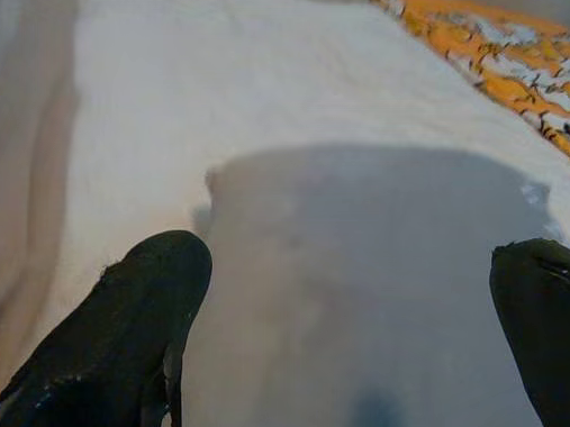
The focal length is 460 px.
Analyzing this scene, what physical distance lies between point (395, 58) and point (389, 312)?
76.0 centimetres

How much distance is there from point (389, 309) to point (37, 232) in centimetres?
28.0

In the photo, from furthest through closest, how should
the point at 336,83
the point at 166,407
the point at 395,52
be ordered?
the point at 395,52 > the point at 336,83 > the point at 166,407

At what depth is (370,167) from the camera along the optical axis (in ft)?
0.907

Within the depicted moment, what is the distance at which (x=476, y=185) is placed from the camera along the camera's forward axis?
10.70 inches

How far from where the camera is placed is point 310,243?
0.716 feet

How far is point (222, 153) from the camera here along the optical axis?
494 mm

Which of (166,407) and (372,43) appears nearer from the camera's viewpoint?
(166,407)

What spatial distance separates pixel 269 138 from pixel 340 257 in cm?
35.1

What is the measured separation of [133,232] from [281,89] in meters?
0.348

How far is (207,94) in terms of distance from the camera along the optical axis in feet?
1.919

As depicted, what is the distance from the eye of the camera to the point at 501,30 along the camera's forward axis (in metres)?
1.194

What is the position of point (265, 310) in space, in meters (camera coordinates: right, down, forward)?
(-0.008, 0.041, 0.192)

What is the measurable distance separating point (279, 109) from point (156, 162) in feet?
0.671

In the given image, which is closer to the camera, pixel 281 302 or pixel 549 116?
pixel 281 302

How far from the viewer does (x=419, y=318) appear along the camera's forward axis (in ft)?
0.593

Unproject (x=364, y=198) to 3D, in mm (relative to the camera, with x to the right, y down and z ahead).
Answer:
(44, -8, 248)

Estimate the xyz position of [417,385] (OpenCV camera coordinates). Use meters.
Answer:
(0.047, 0.062, 0.160)

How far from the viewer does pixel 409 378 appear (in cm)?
16.2

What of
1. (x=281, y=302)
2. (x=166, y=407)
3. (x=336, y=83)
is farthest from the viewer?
(x=336, y=83)

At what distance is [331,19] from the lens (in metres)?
0.922

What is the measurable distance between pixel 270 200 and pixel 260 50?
0.541m
